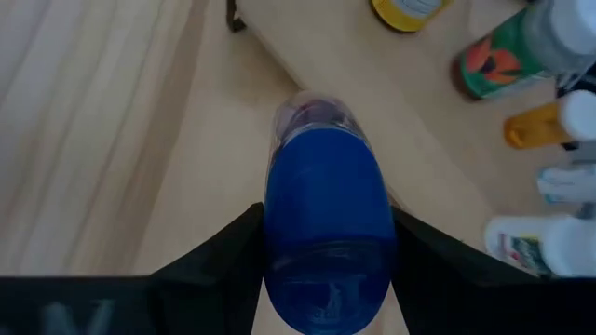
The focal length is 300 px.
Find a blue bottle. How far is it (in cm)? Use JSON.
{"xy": [330, 229], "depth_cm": 7.7}
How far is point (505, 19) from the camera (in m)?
0.406
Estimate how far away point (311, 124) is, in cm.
9.8
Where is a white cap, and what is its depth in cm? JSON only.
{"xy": [578, 102], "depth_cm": 26.0}
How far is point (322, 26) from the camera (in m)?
0.288
